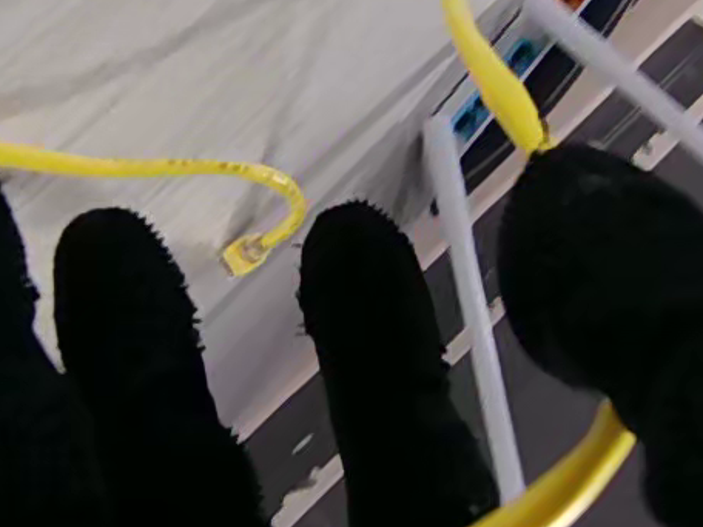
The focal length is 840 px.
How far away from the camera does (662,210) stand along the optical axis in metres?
0.08

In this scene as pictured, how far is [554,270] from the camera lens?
0.08m

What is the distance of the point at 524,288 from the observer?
0.279ft

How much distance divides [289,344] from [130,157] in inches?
11.19

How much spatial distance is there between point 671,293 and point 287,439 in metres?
0.52

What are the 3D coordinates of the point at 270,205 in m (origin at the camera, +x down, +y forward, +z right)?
(-0.023, 0.333, -0.033)

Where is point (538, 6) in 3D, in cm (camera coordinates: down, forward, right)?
(-12.1, 39.4, 8.7)

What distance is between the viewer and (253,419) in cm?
56.4

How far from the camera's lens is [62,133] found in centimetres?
19.7

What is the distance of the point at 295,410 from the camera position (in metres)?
0.58

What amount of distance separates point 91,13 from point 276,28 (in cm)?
7.8

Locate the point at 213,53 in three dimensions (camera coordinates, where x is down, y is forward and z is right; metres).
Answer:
(-0.057, 0.224, -0.038)

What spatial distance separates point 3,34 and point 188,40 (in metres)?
0.06

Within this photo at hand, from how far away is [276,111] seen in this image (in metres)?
0.28

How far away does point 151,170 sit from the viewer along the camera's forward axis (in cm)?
24.0

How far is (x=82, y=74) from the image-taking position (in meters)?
0.19
